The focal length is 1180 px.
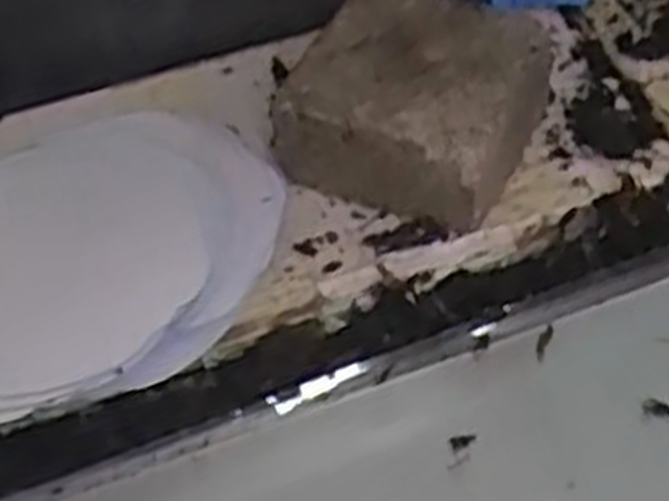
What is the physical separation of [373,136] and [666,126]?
0.489ft

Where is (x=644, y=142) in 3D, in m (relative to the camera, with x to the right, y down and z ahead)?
(0.147, -0.051, 0.554)

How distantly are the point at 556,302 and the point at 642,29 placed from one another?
0.564 ft

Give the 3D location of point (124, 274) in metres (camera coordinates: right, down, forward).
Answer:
(-0.092, 0.011, 0.528)

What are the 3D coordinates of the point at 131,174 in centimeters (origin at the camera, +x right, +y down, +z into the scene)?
(-9.4, -3.5, 55.9)

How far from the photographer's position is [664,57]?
0.585 meters

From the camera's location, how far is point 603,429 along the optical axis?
46.8cm

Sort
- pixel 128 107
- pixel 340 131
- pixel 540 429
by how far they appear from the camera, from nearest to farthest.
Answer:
1. pixel 540 429
2. pixel 340 131
3. pixel 128 107

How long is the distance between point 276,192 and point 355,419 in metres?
0.125

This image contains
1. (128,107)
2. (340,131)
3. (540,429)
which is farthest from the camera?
(128,107)

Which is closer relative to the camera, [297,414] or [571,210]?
[297,414]

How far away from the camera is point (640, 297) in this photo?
512 mm

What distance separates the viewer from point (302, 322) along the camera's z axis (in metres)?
0.525

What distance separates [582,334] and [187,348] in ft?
0.550

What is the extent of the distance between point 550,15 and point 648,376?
0.733 ft

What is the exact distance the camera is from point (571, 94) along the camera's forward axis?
22.74 inches

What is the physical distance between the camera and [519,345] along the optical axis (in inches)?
19.79

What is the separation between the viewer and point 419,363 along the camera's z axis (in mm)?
501

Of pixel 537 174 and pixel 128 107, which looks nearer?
pixel 537 174

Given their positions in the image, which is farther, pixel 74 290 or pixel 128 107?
pixel 128 107

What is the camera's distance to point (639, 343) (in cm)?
49.3

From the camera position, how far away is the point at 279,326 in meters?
0.523

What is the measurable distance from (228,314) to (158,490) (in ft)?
0.262
